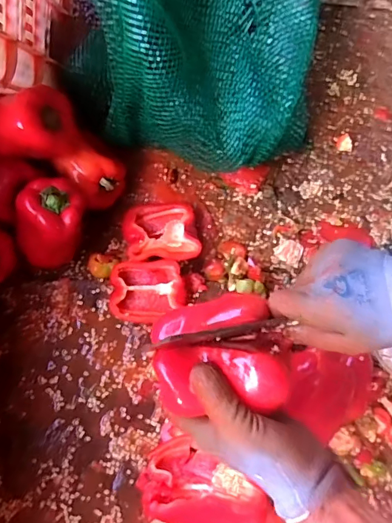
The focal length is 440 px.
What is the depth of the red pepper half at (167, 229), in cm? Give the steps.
Edges: (122, 232), (197, 232)
True span: about 9.4 cm
Span in the image = 197 - 122 = 75 px
Depth = focal length * true span / span in the image = 440 * 9.4 / 75 = 55.1 cm
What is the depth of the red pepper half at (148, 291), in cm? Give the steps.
Edges: (110, 294), (187, 293)
True span: about 9.2 cm
Span in the image = sqrt((187 - 110)^2 + (294 - 293)^2) = 77 px
Depth = focal length * true span / span in the image = 440 * 9.2 / 77 = 52.6 cm
